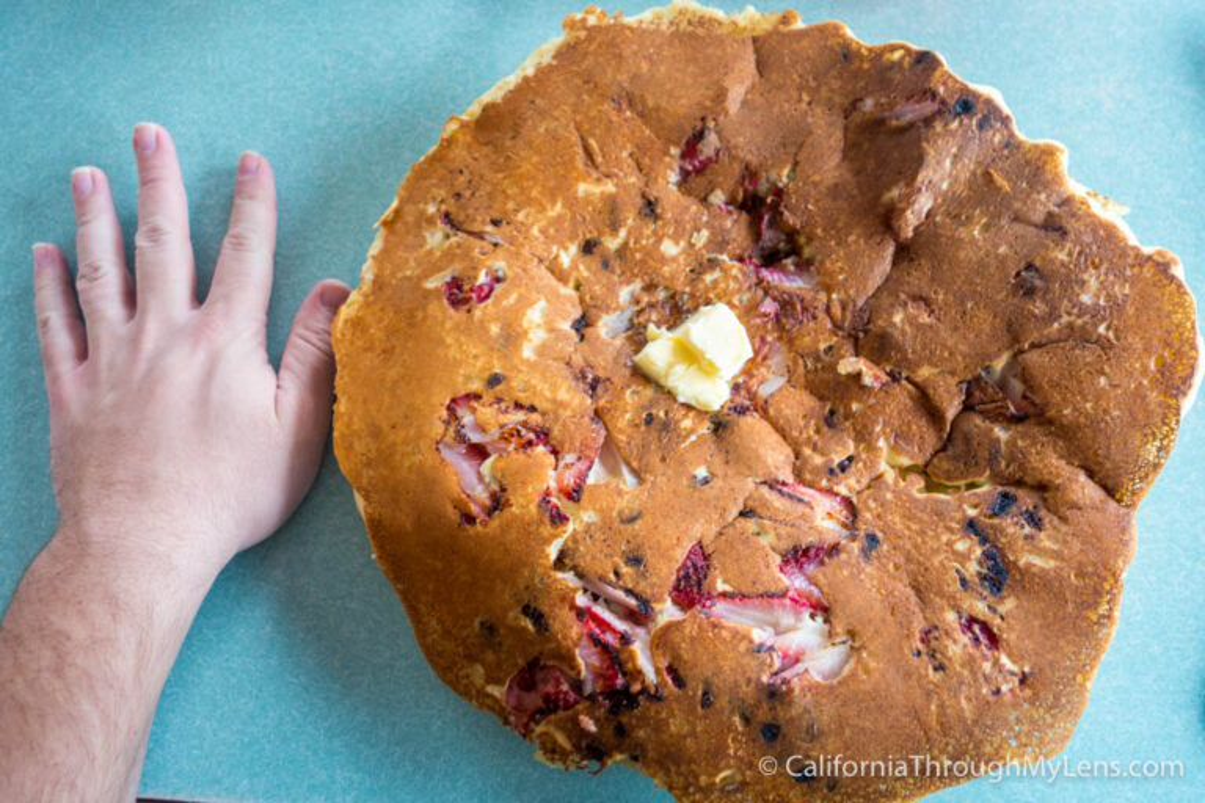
- What depth would a depth sensor at the camera report for the red strawberry slice at 482,447? (Unit: millimetres) Reply in plain English.
- Its depth is about 397 millimetres.
- gripper aperture needed for the pat of butter? (Unit: millimetres) Reply in plain English.
- The pat of butter: about 45 millimetres.
